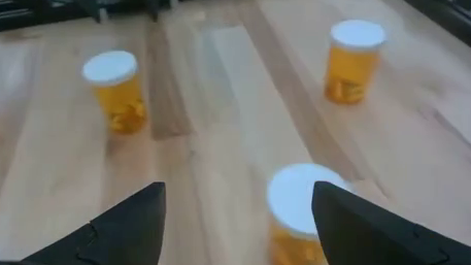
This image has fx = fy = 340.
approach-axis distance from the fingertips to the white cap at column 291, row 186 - 6.7 cm.
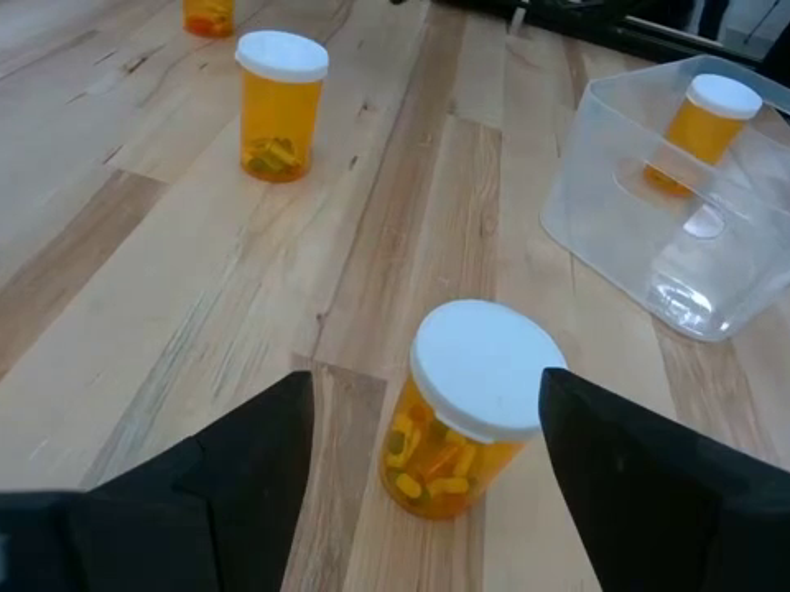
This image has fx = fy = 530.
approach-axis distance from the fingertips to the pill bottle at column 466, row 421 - 2.6 cm.
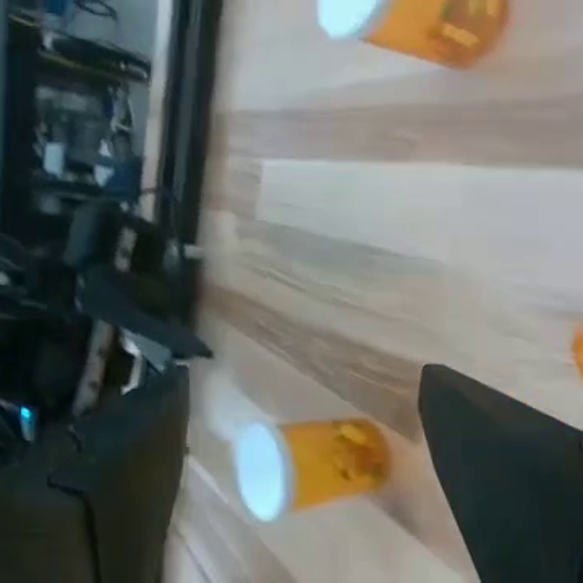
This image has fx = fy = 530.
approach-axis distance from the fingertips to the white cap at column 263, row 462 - 10.8 cm.
